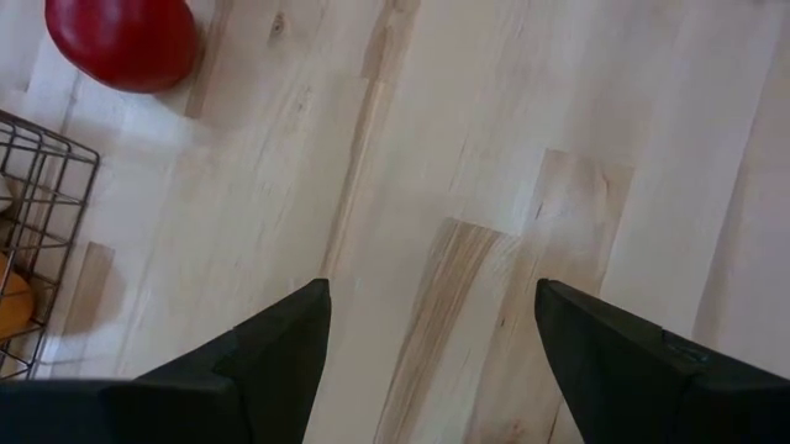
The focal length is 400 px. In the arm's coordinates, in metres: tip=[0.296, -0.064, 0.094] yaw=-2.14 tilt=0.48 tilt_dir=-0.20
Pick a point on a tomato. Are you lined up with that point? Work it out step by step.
Tomato: at (127, 38)
Where the gripper would land: (454, 280)
Error right in the image ≈ -0.166 m
Error up in the image ≈ 0.125 m
Image right, in the arm's axes = (cos(yaw), sin(yaw)) = (cos(-2.14), sin(-2.14)) = (-0.539, -0.842)
Image up, in the arm's axes = (-sin(yaw), cos(yaw)) = (0.842, -0.539)
Move = error right × image right + error up × image up = -0.166 × (-0.539, -0.842) + 0.125 × (0.842, -0.539) = (0.195, 0.072) m
Goal = tip + move = (0.296, -0.064) + (0.195, 0.072) = (0.491, 0.008) m
Length of the move = √(0.195² + 0.072²) = 0.208 m
Lined up (within 0.02 m)? 0.208 ≥ 0.02, so no
